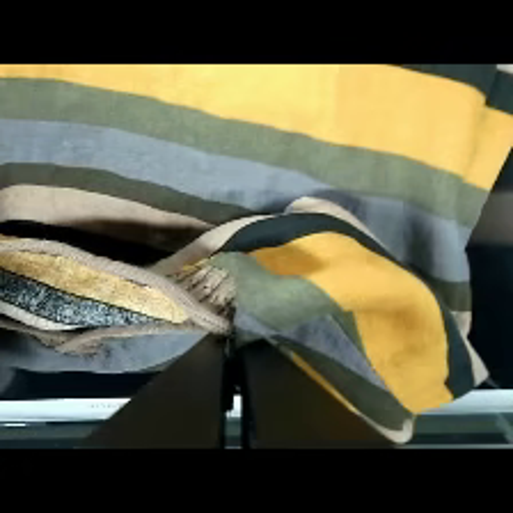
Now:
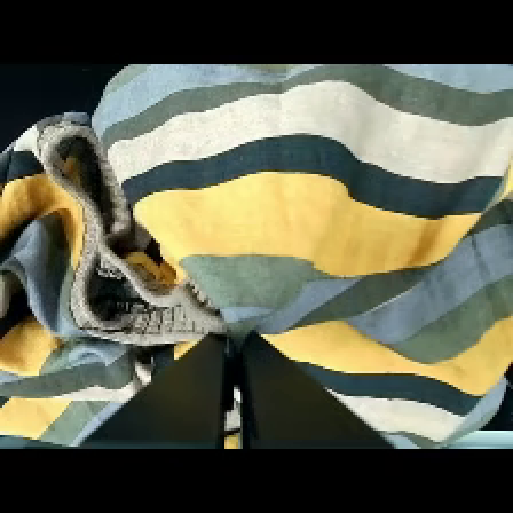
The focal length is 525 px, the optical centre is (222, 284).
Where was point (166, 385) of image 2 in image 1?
on the gripper
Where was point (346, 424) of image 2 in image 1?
on the gripper
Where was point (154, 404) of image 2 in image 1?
on the gripper
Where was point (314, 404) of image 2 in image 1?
on the gripper
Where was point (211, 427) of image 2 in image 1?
on the gripper
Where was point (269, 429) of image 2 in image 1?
on the gripper
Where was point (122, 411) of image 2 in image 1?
on the gripper
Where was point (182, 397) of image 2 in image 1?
on the gripper
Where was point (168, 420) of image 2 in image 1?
on the gripper
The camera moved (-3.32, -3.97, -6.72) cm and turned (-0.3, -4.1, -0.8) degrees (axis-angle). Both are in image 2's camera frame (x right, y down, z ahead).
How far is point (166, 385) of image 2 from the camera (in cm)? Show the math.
In image 1: it moves with the camera, so can't triangulate
Depth by eye ≈ 11.6 cm
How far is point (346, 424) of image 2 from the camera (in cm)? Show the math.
In image 1: it moves with the camera, so can't triangulate
Depth by eye ≈ 10.2 cm
